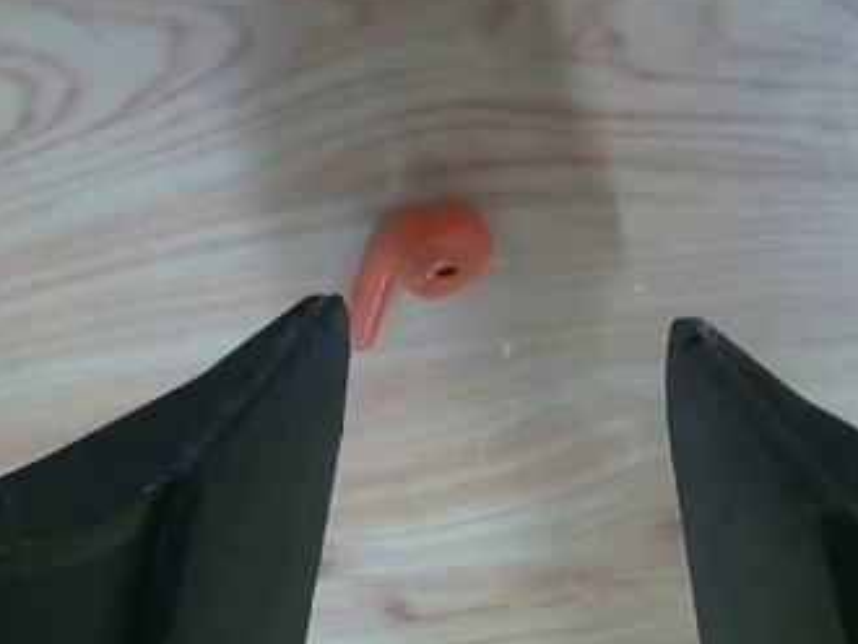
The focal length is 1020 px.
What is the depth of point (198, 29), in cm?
15.3
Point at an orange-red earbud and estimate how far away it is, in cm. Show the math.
Position in the image: (432, 250)
Opposite edges: (384, 224), (428, 297)
Size in the image = sqrt((428 - 384)^2 + (297 - 224)^2) = 85 px
Actual size: about 1.4 cm
Distance = focal length * actual size / size in the image = 1020 * 1.4 / 85 = 16.8 cm
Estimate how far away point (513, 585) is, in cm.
20.6
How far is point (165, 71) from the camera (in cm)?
15.7
